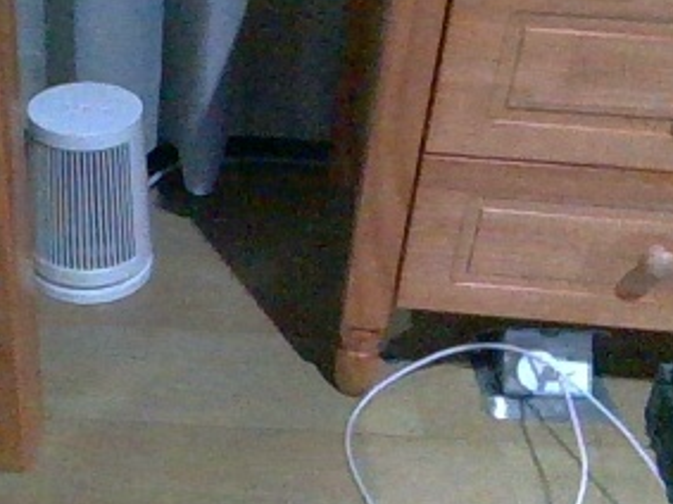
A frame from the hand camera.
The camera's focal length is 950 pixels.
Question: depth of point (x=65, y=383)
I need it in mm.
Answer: 854 millimeters

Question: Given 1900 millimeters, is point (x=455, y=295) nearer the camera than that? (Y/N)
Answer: Y

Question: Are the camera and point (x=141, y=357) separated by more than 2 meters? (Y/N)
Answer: N

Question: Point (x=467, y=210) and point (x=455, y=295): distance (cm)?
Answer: 8.6 centimeters

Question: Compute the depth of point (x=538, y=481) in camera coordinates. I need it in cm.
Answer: 82.7 centimeters

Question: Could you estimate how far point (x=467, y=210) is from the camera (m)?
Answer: 0.748 meters

